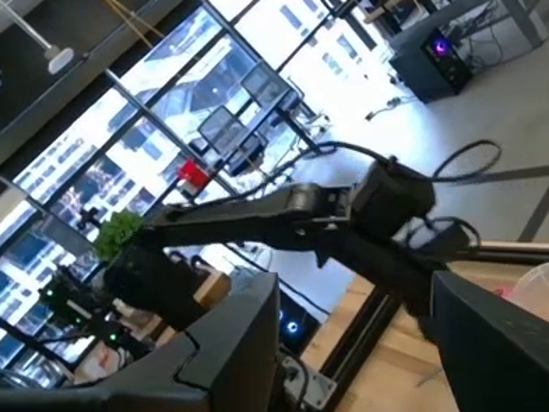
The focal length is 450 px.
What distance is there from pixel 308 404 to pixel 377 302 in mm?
215

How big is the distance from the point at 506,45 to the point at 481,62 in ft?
0.748

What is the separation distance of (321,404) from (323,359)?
114 millimetres

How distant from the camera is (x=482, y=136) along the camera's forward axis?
2732 mm

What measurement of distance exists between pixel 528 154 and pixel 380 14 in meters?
1.971

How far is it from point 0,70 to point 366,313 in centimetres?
423.4

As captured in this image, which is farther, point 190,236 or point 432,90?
point 432,90

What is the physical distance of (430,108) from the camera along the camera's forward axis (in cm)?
366.0

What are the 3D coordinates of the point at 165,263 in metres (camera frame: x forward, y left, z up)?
(0.591, 0.136, -0.073)

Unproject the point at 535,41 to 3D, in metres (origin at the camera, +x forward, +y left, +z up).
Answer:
(3.002, -1.806, 1.144)

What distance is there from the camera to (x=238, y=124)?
15.108 ft

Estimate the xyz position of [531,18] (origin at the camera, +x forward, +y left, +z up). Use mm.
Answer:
(2969, -1755, 1282)

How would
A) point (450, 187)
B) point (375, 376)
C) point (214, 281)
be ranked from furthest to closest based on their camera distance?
point (450, 187)
point (214, 281)
point (375, 376)

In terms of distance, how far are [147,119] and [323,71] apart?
1.802 metres

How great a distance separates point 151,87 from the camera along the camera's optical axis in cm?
440.5

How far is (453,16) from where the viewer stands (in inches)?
128.02

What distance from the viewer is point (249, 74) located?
181.28 inches

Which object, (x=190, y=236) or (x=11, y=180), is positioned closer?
(x=190, y=236)

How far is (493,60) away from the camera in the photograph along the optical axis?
331.5 centimetres

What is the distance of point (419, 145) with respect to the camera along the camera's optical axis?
10.852 feet

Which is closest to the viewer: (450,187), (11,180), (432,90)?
(450,187)

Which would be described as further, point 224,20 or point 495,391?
point 224,20

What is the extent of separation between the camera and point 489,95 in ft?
9.973
